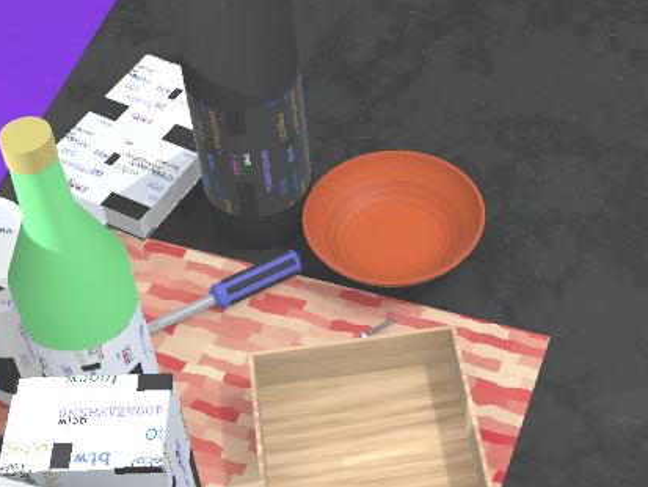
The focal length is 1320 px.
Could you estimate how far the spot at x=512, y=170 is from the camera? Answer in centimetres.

Approximately 111.9 cm

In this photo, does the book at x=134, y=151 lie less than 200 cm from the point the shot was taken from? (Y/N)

Y

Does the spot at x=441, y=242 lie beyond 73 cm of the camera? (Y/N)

Y

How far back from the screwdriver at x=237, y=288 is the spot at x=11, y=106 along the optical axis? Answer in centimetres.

Approximately 111.5 cm

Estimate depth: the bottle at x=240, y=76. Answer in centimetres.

Approximately 93.9 cm

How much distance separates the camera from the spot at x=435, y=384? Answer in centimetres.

Approximately 97.1 cm

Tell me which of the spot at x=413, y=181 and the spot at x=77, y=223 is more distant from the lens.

The spot at x=413, y=181

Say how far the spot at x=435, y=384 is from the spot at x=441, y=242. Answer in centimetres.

Approximately 13.9 cm

